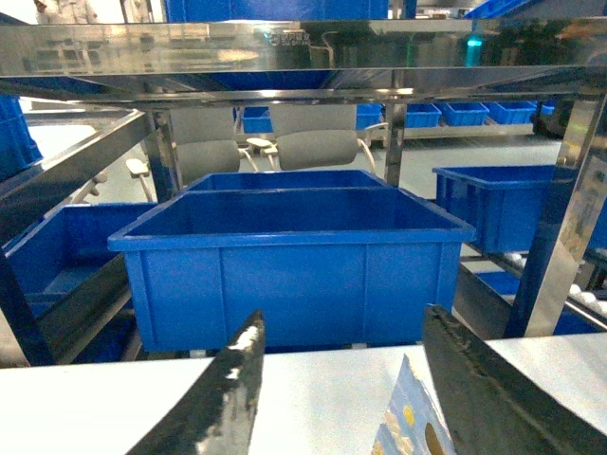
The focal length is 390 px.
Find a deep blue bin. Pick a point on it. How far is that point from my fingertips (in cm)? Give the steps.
Where the fingertips would meet: pixel (347, 323), depth ≈ 10.0 cm
Deep blue bin: pixel (342, 265), depth ≈ 49.8 cm
Forward = object depth − fingertip depth = 49.8 − 10.0 = 39.8 cm
Right of the fingertips ≈ 2.8 cm
Down from the fingertips ≈ 1.5 cm
Total distance = √(forward² + right² + down²) = √(39.8² + 2.8² + 1.5²) = 39.9 cm
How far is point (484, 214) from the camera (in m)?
0.88
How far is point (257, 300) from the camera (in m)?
0.51
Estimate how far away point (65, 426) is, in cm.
37.3
